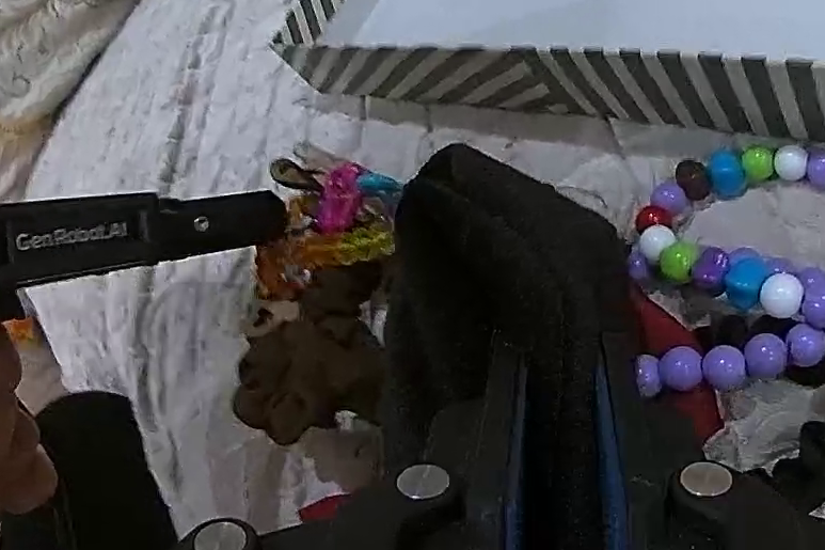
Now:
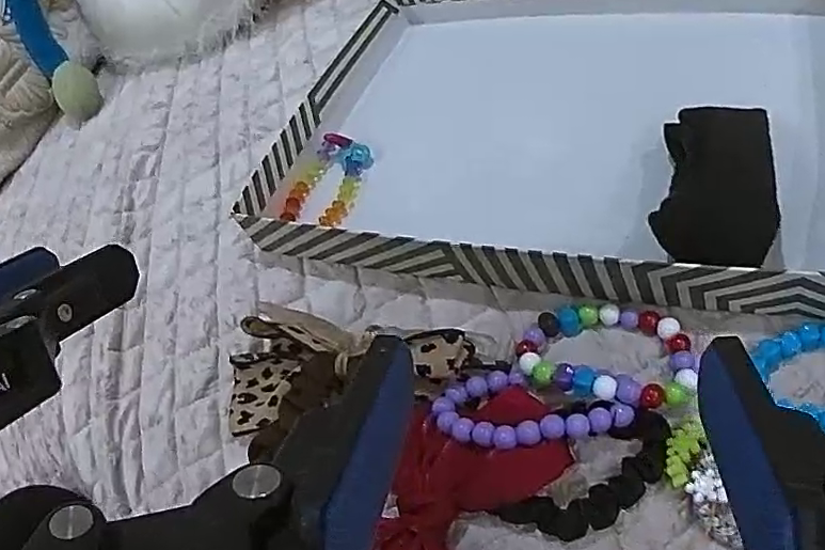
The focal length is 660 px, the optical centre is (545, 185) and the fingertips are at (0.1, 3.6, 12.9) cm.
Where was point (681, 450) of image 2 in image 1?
out of view
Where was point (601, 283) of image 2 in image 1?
[780, 106]
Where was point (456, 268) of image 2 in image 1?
[552, 91]
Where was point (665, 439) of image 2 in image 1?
out of view
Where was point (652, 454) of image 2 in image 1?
out of view
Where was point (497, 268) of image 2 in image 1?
[612, 85]
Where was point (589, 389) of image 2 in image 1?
[754, 296]
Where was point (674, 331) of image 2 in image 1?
out of view
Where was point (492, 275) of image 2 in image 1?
[606, 97]
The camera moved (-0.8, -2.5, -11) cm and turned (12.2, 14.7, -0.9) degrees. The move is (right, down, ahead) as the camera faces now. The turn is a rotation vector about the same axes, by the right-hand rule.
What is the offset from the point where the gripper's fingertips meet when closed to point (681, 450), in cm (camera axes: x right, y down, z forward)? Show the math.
Same point in image 1: out of view, so can't triangulate
Depth by eye: about 22.1 cm
Right of the camera: about 4.9 cm
Down from the camera: about 9.5 cm
Offset = (right, down, depth) - fingertips = (4.9, 9.5, 22.1) - (0.1, 3.6, 12.9) = (4.8, 5.9, 9.2) cm
Between the fingers? no
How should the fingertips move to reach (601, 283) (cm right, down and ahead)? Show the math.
Same point in image 1: (780, 106)
Lens distortion: too large to triangulate
Depth by eye: about 27.6 cm
Right of the camera = (x - centre x) * depth / focal length = (601 - 545) * 27.6 / 660 = 2.3 cm
Down from the camera = (y - centre y) * depth / focal length = (283 - 185) * 27.6 / 660 = 4.1 cm
Offset = (right, down, depth) - fingertips = (2.3, 4.1, 27.6) - (0.1, 3.6, 12.9) = (2.2, 0.5, 14.7) cm
Between the fingers? no
